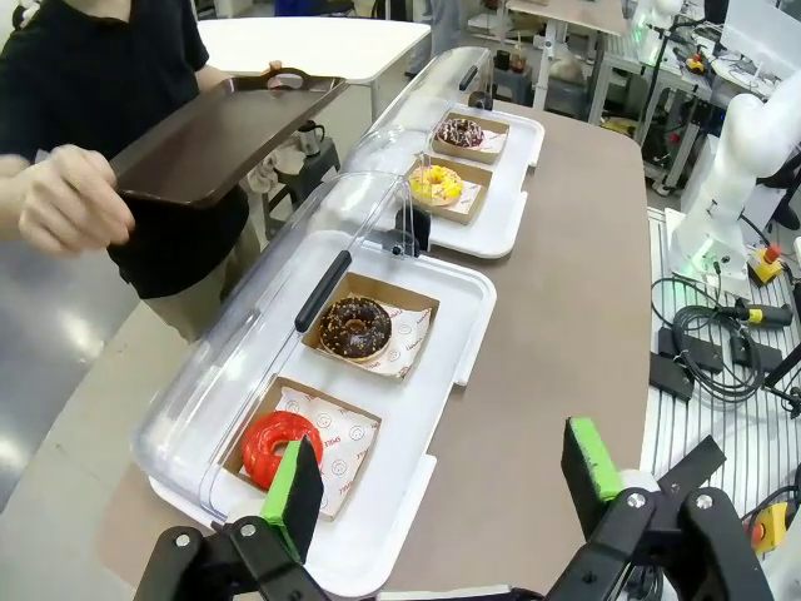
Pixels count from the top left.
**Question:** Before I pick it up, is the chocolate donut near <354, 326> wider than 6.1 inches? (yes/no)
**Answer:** No.

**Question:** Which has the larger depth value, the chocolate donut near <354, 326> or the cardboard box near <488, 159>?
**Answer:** The cardboard box.

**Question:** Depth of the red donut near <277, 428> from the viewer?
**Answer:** Roughly 19 inches.

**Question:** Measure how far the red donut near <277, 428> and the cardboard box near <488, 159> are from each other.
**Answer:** Roughly 24 inches.

